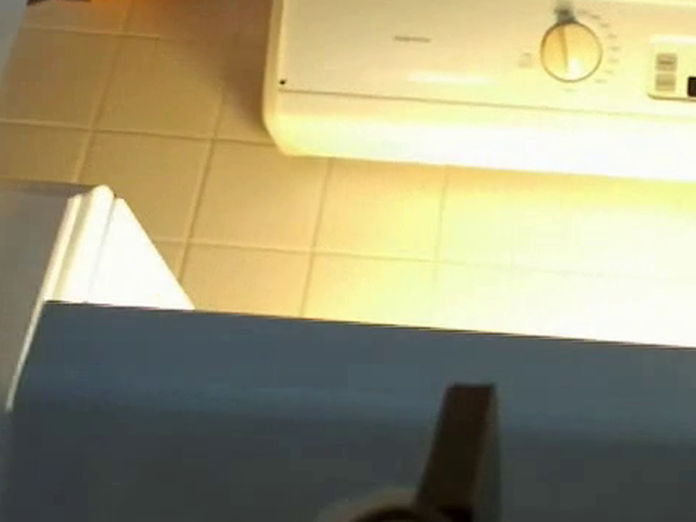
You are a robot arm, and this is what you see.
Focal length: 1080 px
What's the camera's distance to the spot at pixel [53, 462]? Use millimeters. Looking through the camera, the spot at pixel [53, 462] is about 488 mm away.
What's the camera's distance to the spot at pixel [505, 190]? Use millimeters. Looking through the camera, the spot at pixel [505, 190] is about 1029 mm away.
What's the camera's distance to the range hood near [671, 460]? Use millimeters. Looking through the camera, the range hood near [671, 460] is about 422 mm away.
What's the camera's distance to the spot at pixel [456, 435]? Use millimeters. Looking through the camera, the spot at pixel [456, 435] is about 138 mm away.
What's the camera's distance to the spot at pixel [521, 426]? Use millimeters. Looking through the camera, the spot at pixel [521, 426] is about 425 mm away.
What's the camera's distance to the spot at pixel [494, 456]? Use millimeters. Looking through the camera, the spot at pixel [494, 456] is about 148 mm away.
